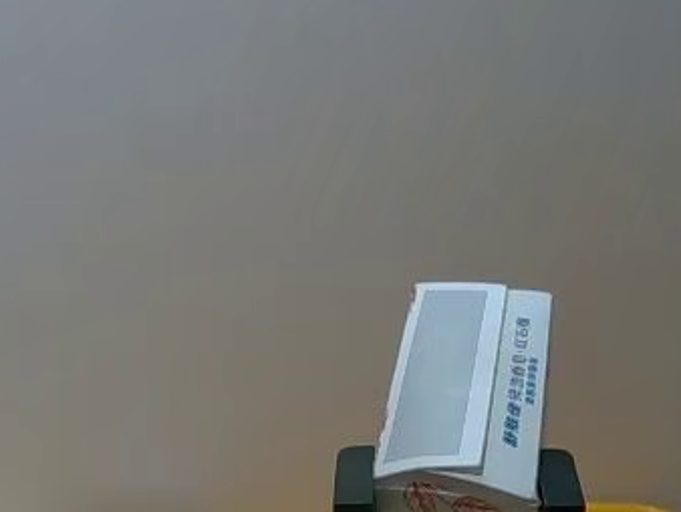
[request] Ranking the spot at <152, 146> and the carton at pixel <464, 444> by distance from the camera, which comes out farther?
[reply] The spot at <152, 146>.
